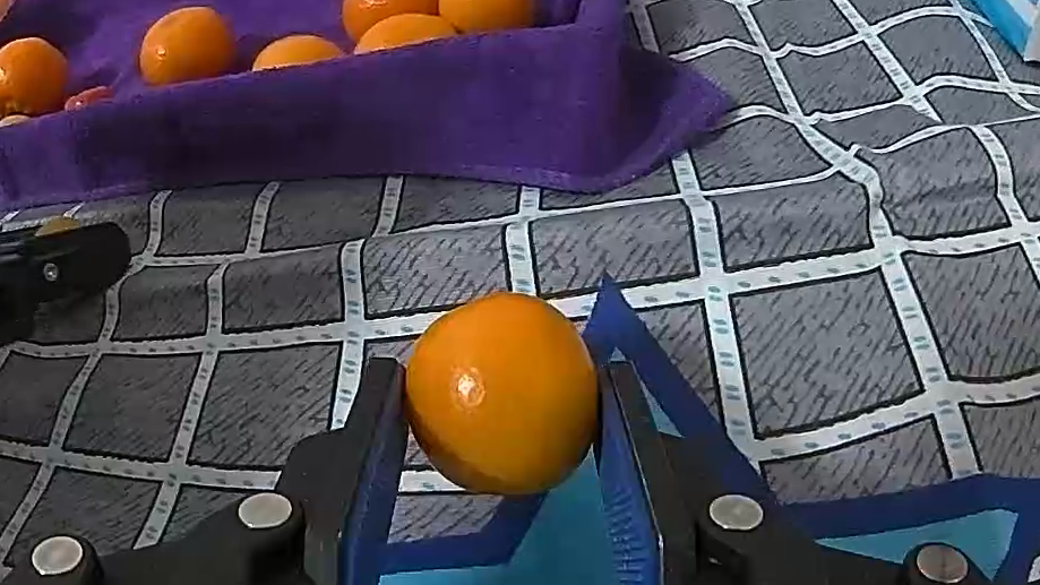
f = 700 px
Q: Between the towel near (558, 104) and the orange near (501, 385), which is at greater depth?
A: towel
